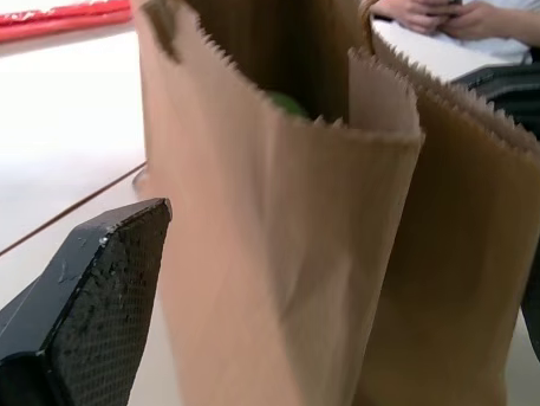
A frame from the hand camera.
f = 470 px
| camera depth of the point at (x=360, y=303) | 72 millimeters |
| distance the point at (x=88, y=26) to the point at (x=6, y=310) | 495 millimeters |
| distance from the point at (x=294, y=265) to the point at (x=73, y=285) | 34 millimeters |
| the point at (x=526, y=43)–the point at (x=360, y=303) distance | 978 millimeters |
